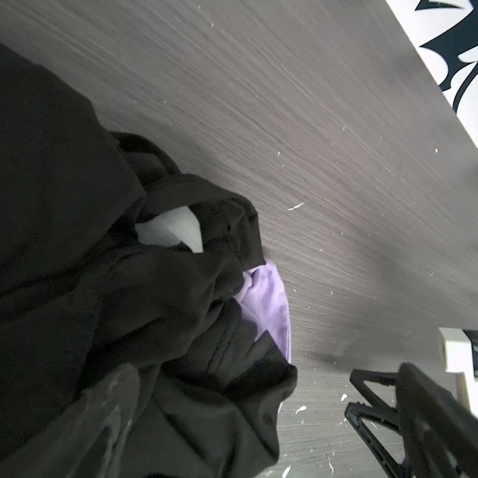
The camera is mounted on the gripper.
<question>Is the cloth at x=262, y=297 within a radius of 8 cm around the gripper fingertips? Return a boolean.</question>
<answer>false</answer>
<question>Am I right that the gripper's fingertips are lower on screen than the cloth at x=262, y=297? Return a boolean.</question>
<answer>true</answer>
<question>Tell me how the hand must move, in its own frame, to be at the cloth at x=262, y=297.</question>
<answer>right by 0.3 cm; down by 7.0 cm; forward by 12.6 cm</answer>
